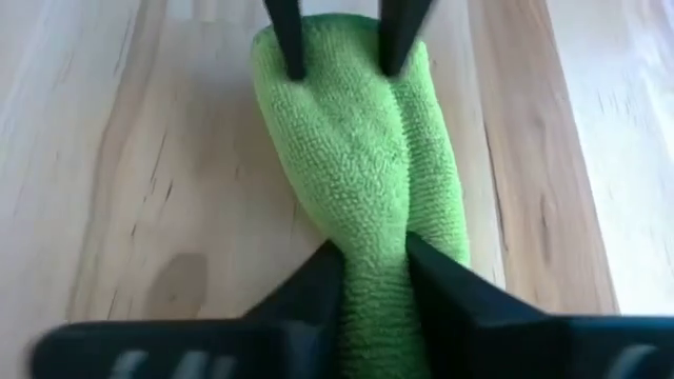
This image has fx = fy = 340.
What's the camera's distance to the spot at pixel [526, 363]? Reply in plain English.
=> 4.3 cm.
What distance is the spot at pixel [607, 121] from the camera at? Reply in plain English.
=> Close to 12.2 cm.
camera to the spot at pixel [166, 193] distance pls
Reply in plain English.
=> The camera is 9.3 cm from the spot at pixel [166, 193].
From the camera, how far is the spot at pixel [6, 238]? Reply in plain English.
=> The camera is 8.4 cm from the spot at pixel [6, 238].
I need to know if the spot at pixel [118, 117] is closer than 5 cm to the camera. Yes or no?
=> no
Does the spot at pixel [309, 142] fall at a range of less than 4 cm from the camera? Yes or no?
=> no
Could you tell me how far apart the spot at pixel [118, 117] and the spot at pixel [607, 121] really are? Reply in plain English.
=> Looks like 16.2 cm.
